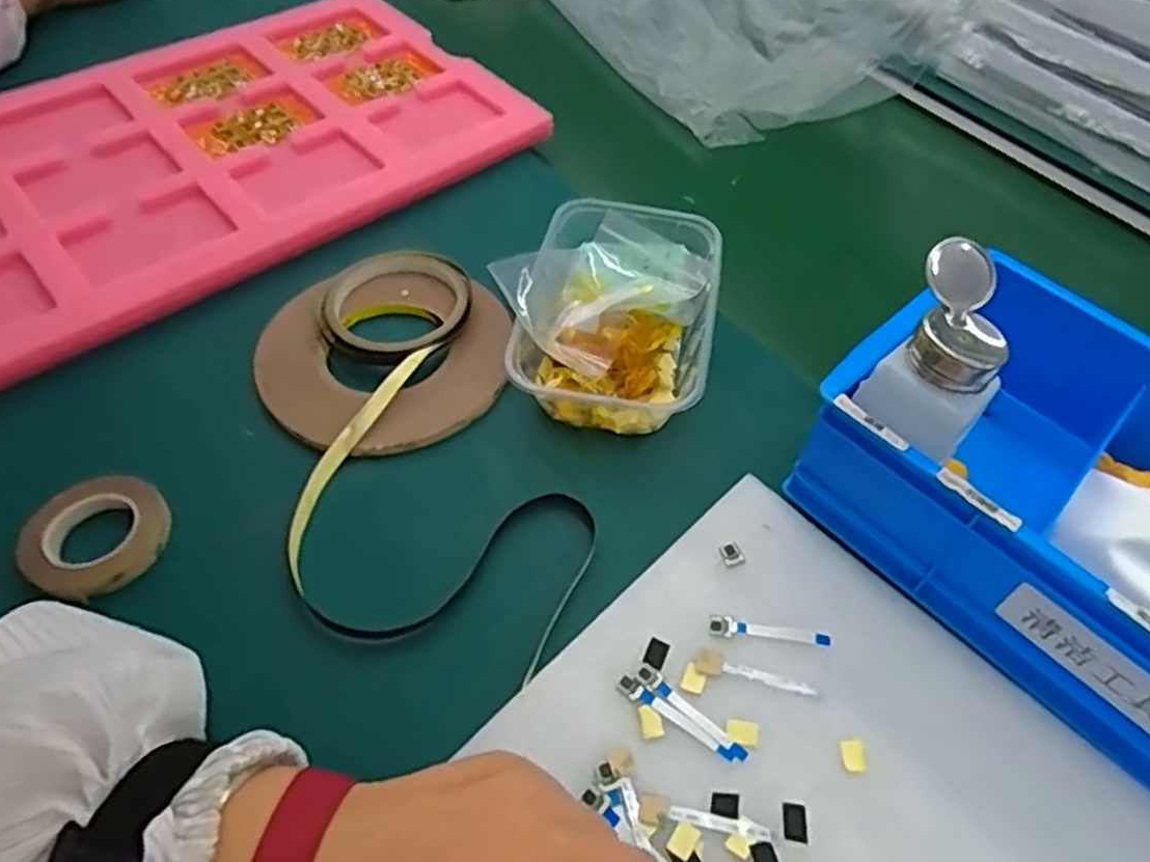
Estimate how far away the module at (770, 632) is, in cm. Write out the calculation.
Edge pixels: (709, 624), (830, 637)
Actual span ≈ 6.0 cm
Apparent span = sqrt((830 - 709)^2 + (637 - 624)^2) = 122 px
Focal length ≈ 760 px
Depth = focal length * actual span / apparent span = 760 * 6.0 / 122 = 37.4 cm
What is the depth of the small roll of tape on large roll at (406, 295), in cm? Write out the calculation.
Edge pixels: (322, 304), (471, 304)
Actual span ≈ 9.7 cm
Apparent span = 471 - 322 = 149 px
Depth = focal length * actual span / apparent span = 760 * 9.7 / 149 = 49.5 cm
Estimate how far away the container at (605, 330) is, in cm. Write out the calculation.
Edge pixels: (602, 199), (603, 430)
Actual span ≈ 14.8 cm
Apparent span = sqrt((603 - 602)^2 + (430 - 199)^2) = 231 px
Depth = focal length * actual span / apparent span = 760 * 14.8 / 231 = 48.7 cm
